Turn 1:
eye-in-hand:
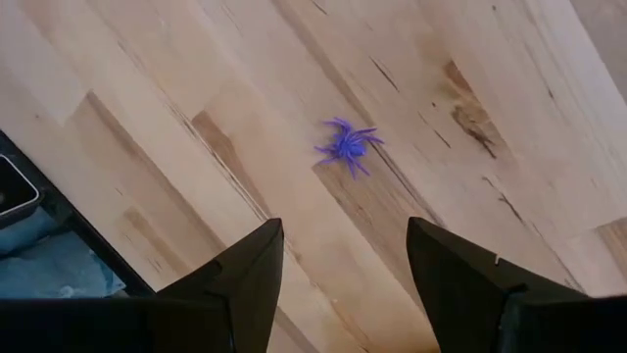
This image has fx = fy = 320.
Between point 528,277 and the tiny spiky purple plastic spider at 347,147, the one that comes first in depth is point 528,277.
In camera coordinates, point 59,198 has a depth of 243 millimetres.
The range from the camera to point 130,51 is 180 millimetres.
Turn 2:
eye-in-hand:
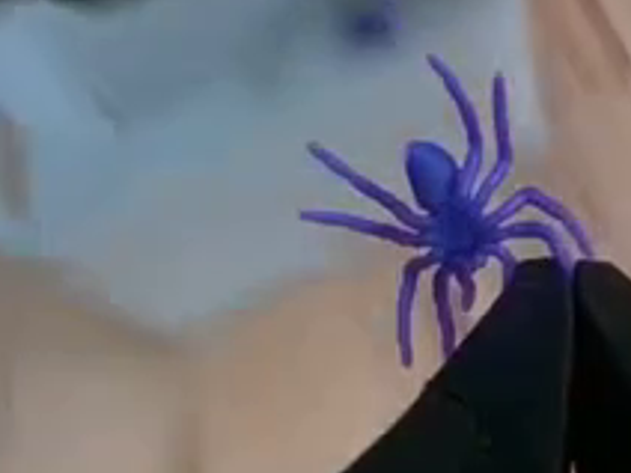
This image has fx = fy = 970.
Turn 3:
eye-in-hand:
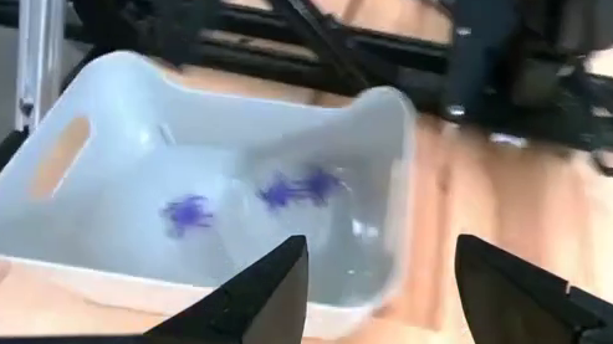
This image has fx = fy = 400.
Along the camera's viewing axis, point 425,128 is 328 millimetres out.
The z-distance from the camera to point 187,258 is 266 millimetres.
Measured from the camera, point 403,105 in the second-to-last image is 307 millimetres away.
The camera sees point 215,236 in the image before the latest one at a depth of 339 millimetres.
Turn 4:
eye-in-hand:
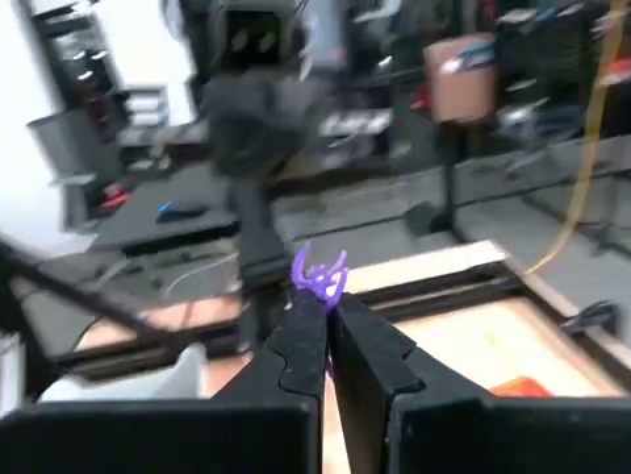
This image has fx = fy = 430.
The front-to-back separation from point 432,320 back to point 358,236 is 2247 millimetres.
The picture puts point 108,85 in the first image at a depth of 194 millimetres.
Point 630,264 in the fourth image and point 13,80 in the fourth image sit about 3975 millimetres from each other.
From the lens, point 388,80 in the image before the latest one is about 331 millimetres away.
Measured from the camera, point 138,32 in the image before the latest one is 369 millimetres away.
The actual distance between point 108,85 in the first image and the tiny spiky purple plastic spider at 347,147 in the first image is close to 153 millimetres.
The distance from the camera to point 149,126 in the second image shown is 441 millimetres.
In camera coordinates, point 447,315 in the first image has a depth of 79 millimetres.
